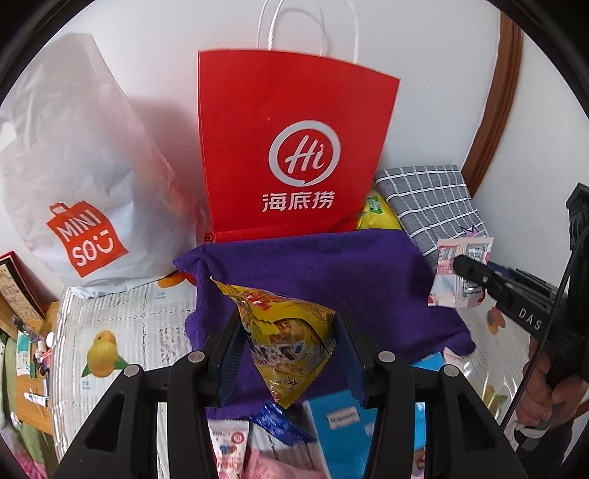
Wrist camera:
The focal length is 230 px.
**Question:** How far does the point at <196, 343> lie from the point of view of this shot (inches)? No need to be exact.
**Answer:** 8 inches

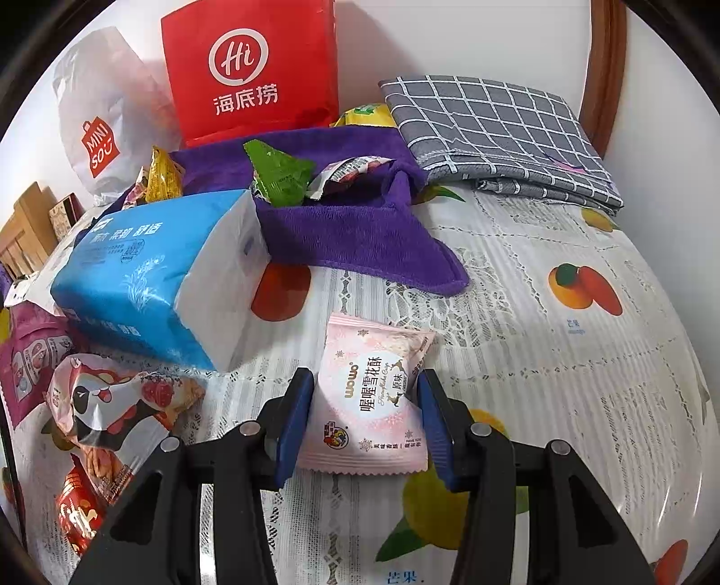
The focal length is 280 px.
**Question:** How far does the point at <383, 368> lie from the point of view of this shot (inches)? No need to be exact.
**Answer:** 4 inches

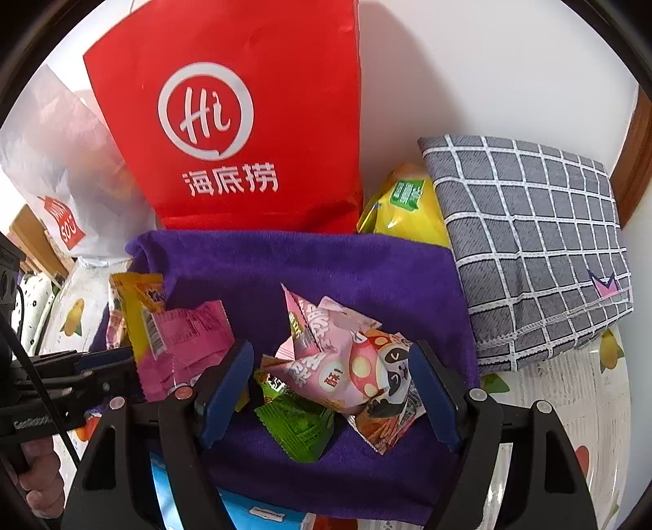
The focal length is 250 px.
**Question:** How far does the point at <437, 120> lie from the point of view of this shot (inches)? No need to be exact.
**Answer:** 9 inches

